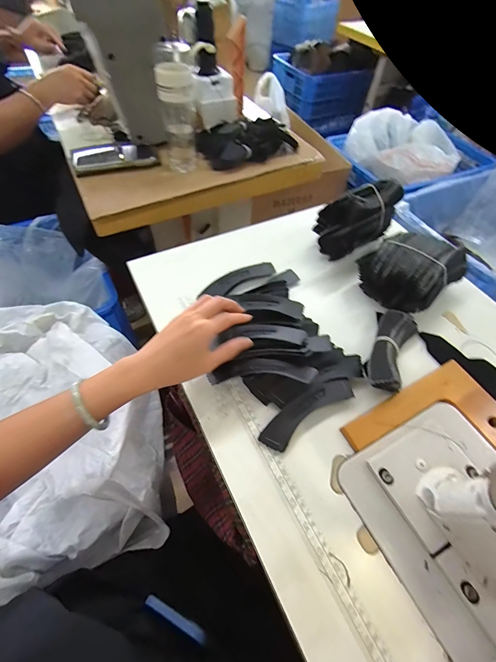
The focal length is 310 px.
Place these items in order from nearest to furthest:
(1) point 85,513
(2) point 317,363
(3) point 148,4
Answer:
(2) point 317,363, (1) point 85,513, (3) point 148,4

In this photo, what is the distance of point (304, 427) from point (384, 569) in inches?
6.13

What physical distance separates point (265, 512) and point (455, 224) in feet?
4.306

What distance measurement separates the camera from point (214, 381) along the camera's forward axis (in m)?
0.390

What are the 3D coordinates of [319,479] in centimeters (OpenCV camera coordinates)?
(8.3, 17.2, 35.5)

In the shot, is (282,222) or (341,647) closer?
(341,647)

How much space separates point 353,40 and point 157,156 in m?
1.565

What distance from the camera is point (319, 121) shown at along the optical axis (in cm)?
176.5

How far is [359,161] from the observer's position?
1.111m

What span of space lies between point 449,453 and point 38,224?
0.993 meters

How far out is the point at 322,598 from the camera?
29.3 centimetres

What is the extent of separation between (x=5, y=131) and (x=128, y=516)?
88.1cm

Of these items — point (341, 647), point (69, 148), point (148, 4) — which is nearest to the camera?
point (341, 647)

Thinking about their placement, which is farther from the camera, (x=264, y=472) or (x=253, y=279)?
(x=253, y=279)

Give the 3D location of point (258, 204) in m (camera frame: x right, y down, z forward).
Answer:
(0.036, -0.441, 1.069)

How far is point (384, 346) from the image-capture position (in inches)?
16.63

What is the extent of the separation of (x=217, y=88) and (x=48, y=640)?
0.954 m

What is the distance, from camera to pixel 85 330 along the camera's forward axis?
60.2 centimetres

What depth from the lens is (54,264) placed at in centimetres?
83.4

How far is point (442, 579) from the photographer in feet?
0.974

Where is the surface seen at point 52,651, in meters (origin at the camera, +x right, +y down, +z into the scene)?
(-0.124, 0.204, 0.195)

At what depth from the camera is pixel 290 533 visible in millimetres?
325

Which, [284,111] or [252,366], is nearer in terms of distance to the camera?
[252,366]
